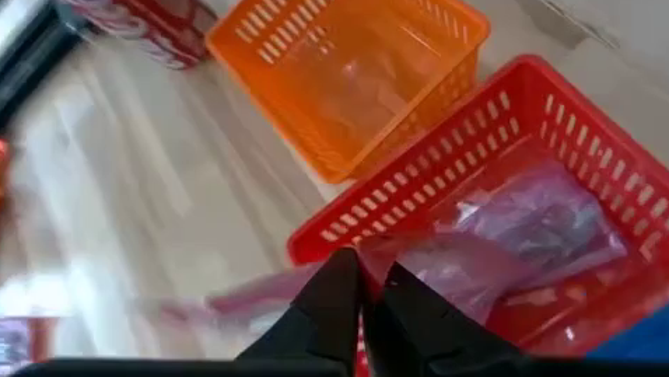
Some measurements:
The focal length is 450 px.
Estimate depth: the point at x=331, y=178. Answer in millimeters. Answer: About 232 mm.
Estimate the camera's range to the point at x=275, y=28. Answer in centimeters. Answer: Roughly 32.2 cm from the viewpoint.
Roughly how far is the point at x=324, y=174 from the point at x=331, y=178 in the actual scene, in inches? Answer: I'd say 0.2 in.
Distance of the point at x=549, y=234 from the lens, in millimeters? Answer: That's 229 mm.
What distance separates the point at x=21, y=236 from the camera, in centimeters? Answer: I'd say 42.9 cm.
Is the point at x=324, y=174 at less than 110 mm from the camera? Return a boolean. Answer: false
